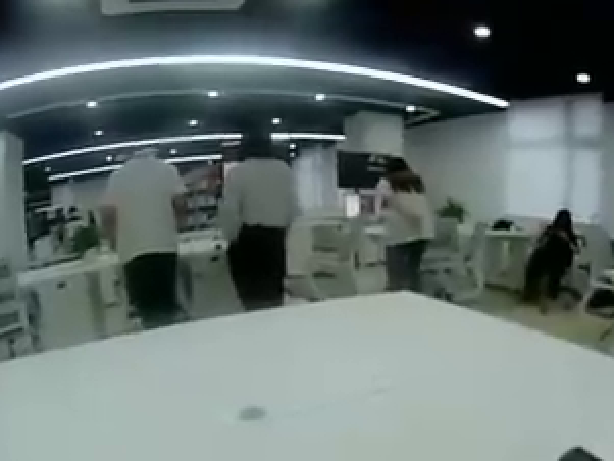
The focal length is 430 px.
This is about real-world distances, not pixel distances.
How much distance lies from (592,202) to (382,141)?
3187 mm

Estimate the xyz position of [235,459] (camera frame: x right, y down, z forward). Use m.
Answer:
(-0.090, 0.256, 0.440)

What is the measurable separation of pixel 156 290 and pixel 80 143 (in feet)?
13.746

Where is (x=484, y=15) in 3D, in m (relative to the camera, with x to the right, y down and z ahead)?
(1.603, -2.273, 3.706)

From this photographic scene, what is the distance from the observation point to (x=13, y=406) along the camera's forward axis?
22.64 inches

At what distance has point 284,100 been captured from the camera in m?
6.094

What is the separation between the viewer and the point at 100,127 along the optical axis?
5.670m

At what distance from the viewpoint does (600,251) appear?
368.8cm

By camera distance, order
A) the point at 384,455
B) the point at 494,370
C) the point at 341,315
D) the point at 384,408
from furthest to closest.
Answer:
the point at 341,315 → the point at 494,370 → the point at 384,408 → the point at 384,455

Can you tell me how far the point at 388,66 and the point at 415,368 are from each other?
15.727 ft

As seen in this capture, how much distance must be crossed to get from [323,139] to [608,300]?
453.7 centimetres

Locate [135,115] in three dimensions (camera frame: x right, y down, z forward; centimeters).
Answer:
(-244.1, -175.8, 573.3)

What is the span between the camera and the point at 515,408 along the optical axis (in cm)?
52.1

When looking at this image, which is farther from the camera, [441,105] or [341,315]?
[441,105]

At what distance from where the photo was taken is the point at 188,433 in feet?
1.646

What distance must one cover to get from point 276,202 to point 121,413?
8.022 ft

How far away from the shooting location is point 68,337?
2.839 metres

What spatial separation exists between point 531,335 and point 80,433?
0.909 m

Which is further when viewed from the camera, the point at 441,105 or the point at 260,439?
the point at 441,105

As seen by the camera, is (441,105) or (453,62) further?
(441,105)

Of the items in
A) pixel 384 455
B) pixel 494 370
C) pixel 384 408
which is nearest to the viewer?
pixel 384 455

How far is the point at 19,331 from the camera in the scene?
2631 millimetres

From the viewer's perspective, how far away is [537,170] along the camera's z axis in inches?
202.34
